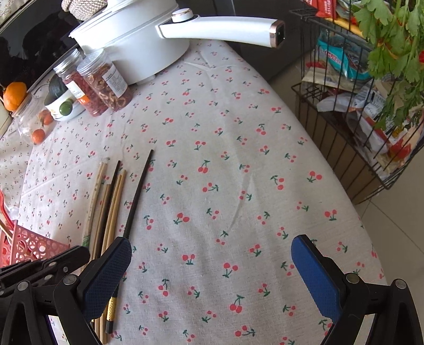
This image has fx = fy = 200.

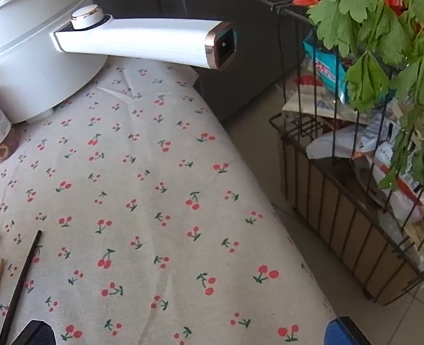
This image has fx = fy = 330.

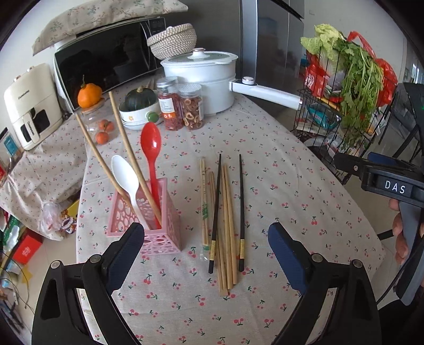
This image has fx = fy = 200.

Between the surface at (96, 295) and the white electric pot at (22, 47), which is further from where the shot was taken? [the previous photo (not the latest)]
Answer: white electric pot at (22, 47)
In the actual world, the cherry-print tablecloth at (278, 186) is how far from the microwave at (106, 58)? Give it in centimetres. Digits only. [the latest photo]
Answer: 68.0
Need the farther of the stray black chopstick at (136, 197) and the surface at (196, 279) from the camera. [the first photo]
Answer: stray black chopstick at (136, 197)
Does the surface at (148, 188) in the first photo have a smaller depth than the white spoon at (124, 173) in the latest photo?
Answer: no
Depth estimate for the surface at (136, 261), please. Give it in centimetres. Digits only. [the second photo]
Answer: 25.1
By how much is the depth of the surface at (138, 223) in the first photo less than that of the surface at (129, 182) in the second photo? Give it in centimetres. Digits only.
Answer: 8.4
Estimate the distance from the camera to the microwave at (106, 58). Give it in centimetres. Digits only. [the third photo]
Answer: 37.9
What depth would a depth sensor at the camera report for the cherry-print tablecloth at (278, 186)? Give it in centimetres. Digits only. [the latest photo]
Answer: 31.3
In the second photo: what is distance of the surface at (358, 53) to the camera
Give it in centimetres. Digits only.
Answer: 16.0
